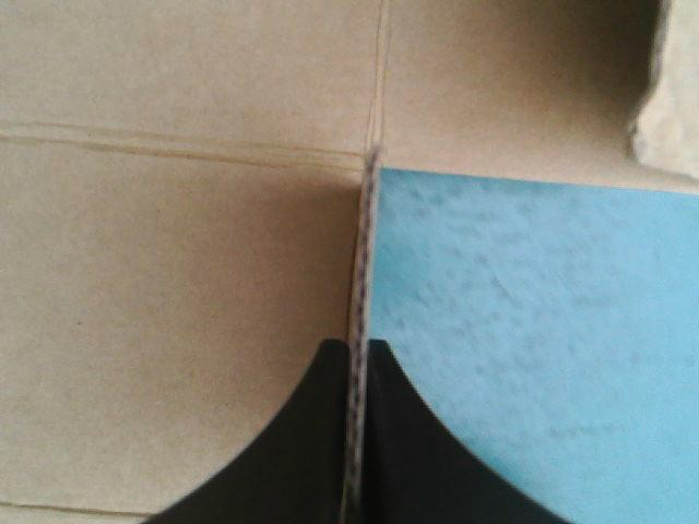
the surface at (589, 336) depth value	8 in
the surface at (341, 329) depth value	7 in
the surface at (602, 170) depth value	8 in
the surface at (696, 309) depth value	8 in
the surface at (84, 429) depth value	7 in
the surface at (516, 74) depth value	7 in
